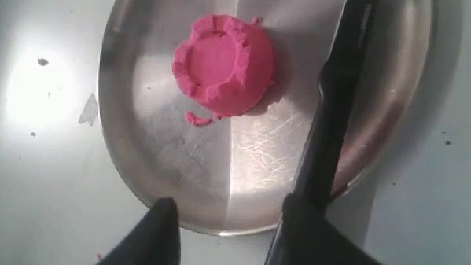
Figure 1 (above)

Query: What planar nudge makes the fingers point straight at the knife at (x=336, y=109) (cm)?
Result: 6.6 right, 0.9 up
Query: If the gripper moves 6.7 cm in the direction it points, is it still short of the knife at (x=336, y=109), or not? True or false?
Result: True
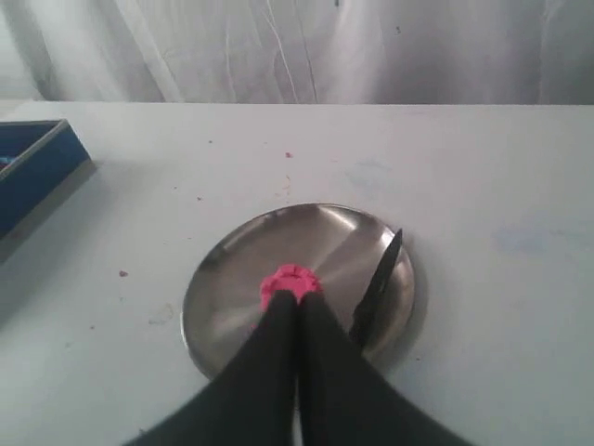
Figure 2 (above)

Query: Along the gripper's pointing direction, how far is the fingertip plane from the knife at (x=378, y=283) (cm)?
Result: 34.3
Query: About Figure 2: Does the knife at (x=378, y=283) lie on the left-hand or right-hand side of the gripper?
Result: right
